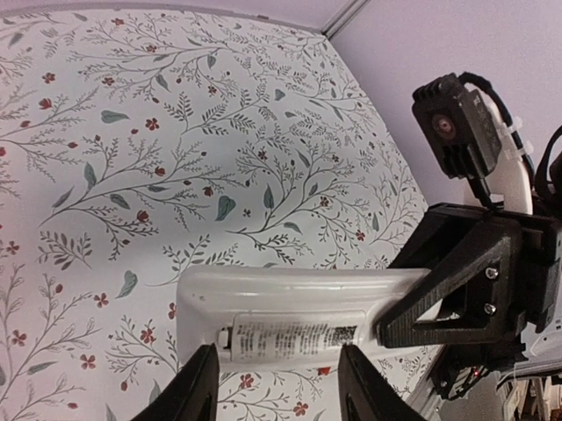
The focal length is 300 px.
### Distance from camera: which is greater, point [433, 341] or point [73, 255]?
Point [73, 255]

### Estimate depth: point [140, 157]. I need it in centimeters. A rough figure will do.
28 centimetres

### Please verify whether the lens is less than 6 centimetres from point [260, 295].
No

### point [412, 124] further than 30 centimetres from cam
Yes

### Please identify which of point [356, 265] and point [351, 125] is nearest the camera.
Point [356, 265]

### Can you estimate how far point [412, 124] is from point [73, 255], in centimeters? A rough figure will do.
68 centimetres

